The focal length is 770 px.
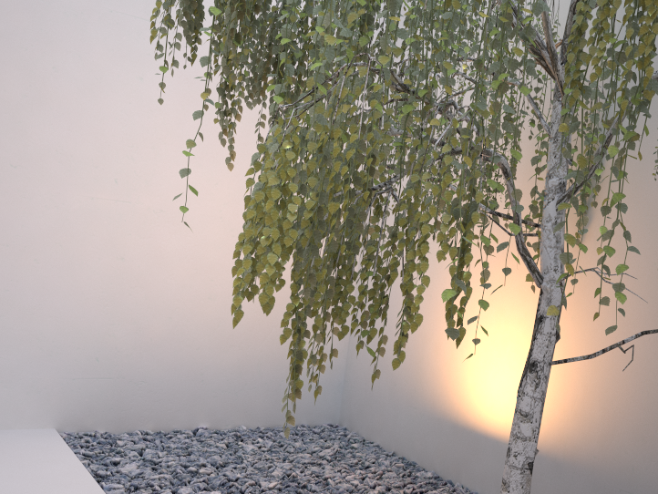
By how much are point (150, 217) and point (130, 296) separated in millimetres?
408

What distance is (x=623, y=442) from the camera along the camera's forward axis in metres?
2.69

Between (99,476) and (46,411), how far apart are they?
77cm

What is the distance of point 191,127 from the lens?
437 cm

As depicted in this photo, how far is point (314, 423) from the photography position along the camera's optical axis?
186 inches

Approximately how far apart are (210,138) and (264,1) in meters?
2.14

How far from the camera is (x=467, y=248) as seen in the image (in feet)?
5.01

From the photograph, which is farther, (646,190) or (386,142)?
(646,190)

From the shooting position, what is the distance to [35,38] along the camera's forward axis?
161 inches

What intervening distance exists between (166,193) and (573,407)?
94.7 inches

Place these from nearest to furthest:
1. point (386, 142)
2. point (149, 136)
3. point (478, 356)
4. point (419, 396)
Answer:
point (386, 142), point (478, 356), point (419, 396), point (149, 136)

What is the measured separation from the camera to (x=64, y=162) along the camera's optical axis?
163 inches

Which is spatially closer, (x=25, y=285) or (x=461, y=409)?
(x=461, y=409)

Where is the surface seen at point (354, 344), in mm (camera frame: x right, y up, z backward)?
(140, -585, -4728)

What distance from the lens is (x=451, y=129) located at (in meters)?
1.56

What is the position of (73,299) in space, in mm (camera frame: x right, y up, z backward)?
(-1179, -272, -4176)

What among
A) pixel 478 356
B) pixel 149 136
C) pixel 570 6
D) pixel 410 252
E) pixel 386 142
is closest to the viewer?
pixel 410 252

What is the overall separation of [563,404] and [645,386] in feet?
1.50

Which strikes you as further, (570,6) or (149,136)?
(149,136)

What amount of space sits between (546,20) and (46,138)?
264 centimetres

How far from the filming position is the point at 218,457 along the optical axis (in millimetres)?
3843

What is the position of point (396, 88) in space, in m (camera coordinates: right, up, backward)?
(0.14, 0.35, -1.79)

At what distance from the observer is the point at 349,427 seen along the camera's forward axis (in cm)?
466
